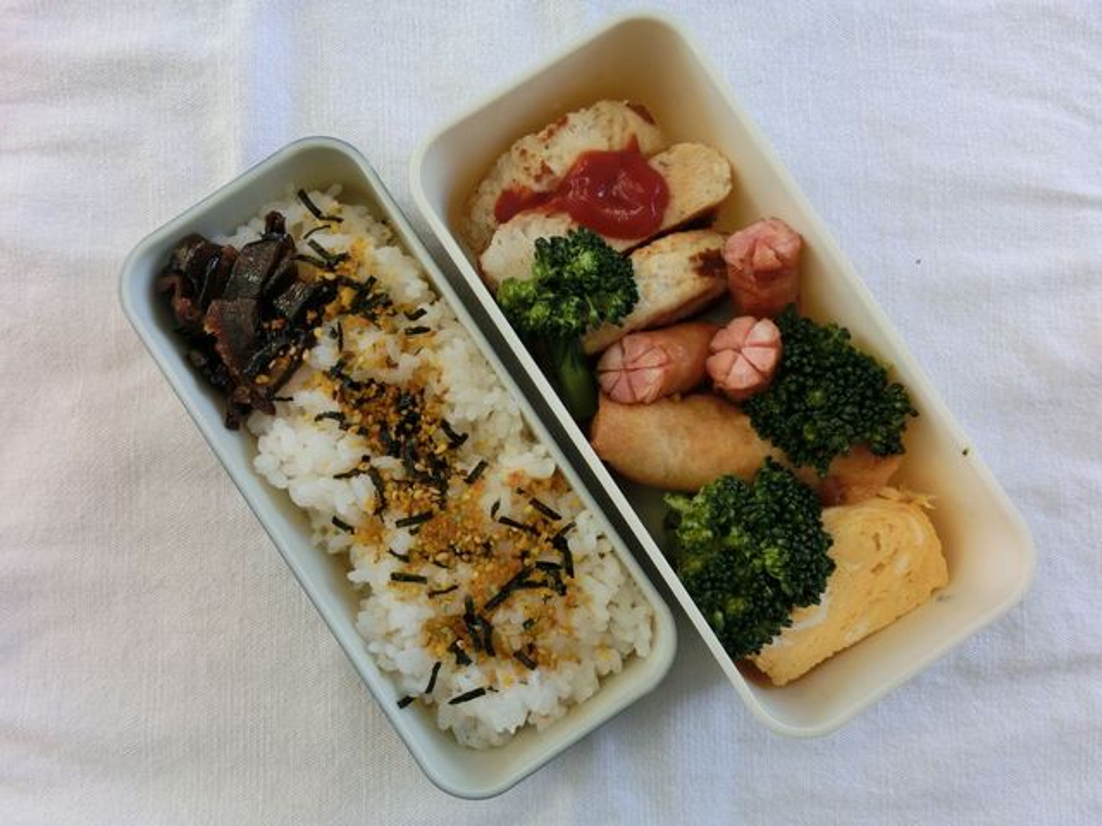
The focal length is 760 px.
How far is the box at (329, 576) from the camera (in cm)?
22.7
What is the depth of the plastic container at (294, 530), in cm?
22.7
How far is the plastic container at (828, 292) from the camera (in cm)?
22.5
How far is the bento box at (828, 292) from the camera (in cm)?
22.5
